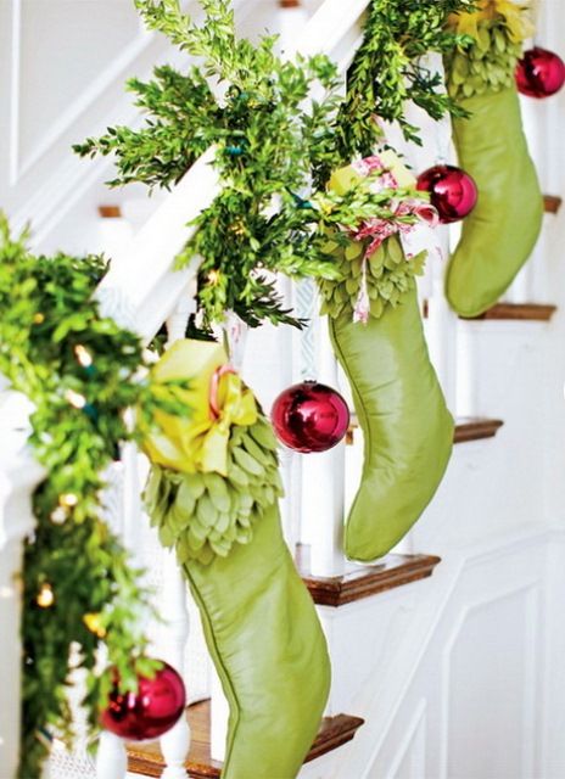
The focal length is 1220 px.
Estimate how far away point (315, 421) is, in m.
1.549
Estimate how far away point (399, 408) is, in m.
1.681
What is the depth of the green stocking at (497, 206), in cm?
199.0
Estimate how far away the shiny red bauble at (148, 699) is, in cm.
108.2
